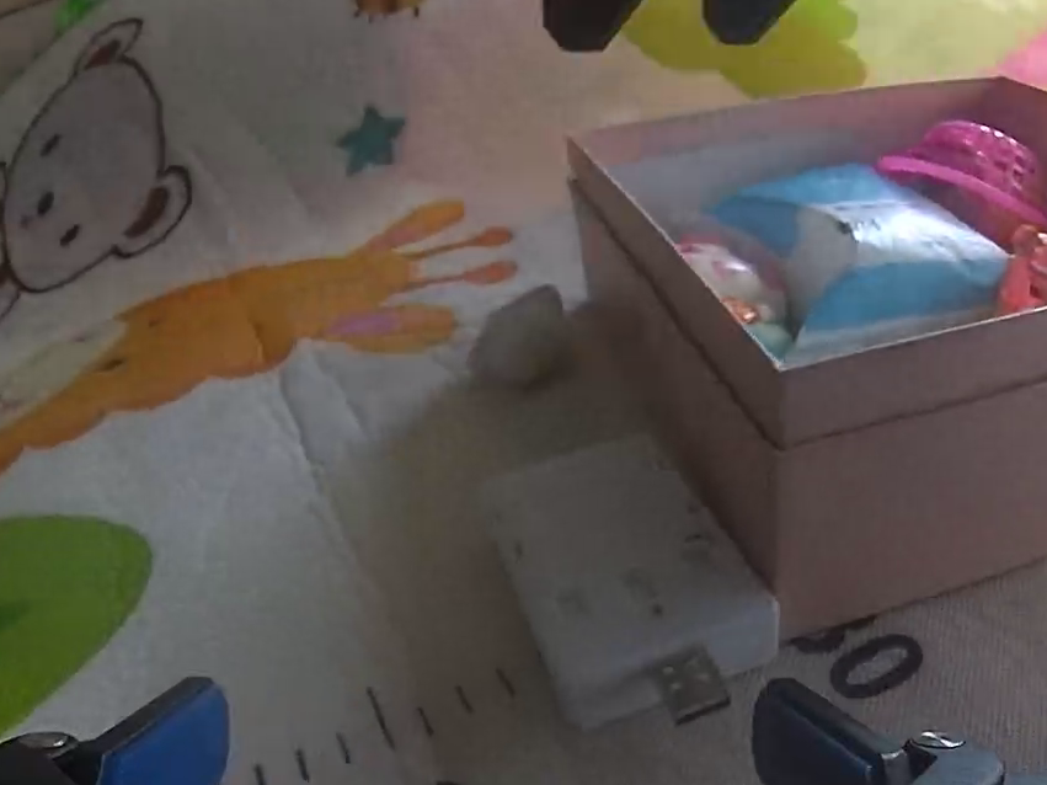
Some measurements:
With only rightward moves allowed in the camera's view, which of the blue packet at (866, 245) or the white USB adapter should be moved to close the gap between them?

the white USB adapter

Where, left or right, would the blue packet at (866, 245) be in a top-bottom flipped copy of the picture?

right

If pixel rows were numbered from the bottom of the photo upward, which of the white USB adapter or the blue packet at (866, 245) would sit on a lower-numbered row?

the white USB adapter

